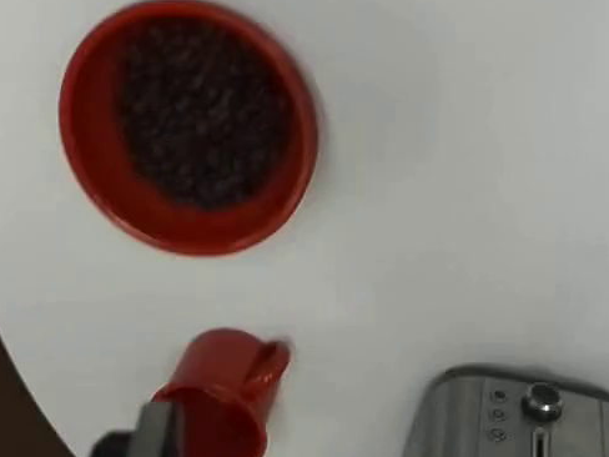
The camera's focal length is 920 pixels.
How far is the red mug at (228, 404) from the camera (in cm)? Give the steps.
Physical span ~ 8.3 cm
Endpoints: (163, 386), (267, 415)
Span in pixels = sqrt((267 - 163)**2 + (415 - 386)**2) = 108 px
Depth = focal length * physical span / span in pixels = 920 * 8.3 / 108 = 70.7 cm
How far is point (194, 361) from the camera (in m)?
0.717
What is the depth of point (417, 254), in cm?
65.2
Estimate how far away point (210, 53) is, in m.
0.578
